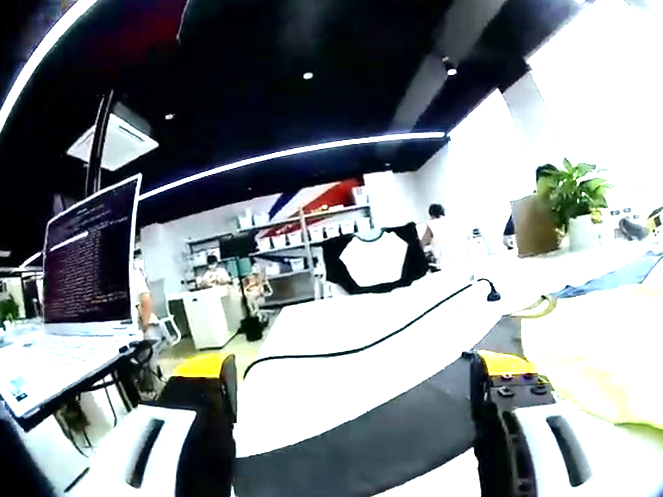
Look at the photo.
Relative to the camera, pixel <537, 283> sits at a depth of 0.471 m.
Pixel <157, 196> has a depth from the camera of 4.400 m.
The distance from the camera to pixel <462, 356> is 0.294 m.
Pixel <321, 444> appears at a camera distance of 0.189 m.
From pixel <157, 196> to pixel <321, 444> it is 5.812 m.
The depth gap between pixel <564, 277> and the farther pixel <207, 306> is 2.466 m.
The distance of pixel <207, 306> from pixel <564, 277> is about 3.362 m.
